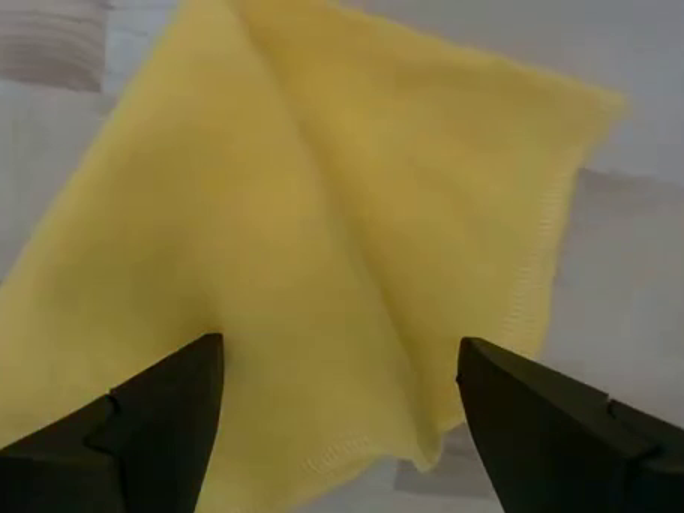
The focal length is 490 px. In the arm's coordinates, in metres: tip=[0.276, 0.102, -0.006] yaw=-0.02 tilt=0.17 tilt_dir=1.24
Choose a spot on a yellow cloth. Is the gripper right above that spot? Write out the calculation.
Yellow cloth: pixel (297, 240)
Where the gripper would land: (341, 348)
Offset right in the image: about -0.009 m
Offset up in the image: about 0.025 m
Image right, in the arm's axes = (cos(yaw), sin(yaw)) = (cos(-0.02), sin(-0.02)) = (1.000, -0.020)
Image up, in the arm's axes = (-sin(yaw), cos(yaw)) = (0.020, 1.000)
Move = offset right * image right + offset up * image up = -0.009 * (1.000, -0.020) + 0.025 * (0.020, 1.000) = (-0.008, 0.025) m
Goal = tip + move = (0.276, 0.102) + (-0.008, 0.025) = (0.268, 0.127) m
Length of the move = sqrt((-0.008)^2 + 0.025^2) = 0.026 m
Lined up (within 0.02 m)? 0.026 >= 0.02, so no
